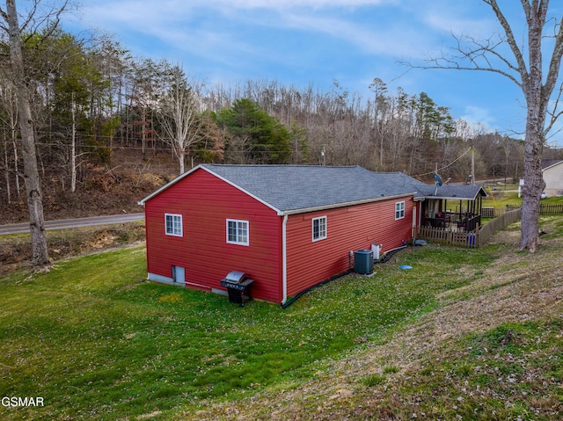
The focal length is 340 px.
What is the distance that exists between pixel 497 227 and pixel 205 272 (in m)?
20.5

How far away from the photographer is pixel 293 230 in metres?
12.0

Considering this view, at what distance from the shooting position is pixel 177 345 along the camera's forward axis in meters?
9.04

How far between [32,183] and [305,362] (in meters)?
17.0

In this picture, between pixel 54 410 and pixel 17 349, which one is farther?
pixel 17 349

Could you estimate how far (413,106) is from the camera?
67125 millimetres

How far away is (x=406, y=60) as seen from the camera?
16500 mm

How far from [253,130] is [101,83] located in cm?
1790

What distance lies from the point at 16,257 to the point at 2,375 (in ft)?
45.9

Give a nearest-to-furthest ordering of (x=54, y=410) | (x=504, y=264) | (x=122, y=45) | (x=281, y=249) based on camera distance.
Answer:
(x=54, y=410) → (x=281, y=249) → (x=504, y=264) → (x=122, y=45)

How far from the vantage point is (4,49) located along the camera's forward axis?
17.3 meters

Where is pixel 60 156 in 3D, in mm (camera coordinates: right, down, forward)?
(-20951, -5165, 32000)

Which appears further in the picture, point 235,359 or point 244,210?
point 244,210

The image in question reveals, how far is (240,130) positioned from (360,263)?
33.3m

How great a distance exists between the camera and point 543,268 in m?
10.3

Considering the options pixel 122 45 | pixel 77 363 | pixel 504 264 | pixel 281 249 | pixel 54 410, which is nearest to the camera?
pixel 54 410

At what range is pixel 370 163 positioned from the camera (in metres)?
51.8

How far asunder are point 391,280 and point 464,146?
2510 inches

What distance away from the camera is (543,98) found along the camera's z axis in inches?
590

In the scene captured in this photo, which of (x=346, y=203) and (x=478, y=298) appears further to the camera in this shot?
(x=346, y=203)

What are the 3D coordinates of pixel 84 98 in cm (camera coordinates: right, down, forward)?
(-1976, -1123, 3397)

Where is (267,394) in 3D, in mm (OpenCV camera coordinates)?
(-246, 3313, 6090)

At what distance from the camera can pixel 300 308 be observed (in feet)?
37.3
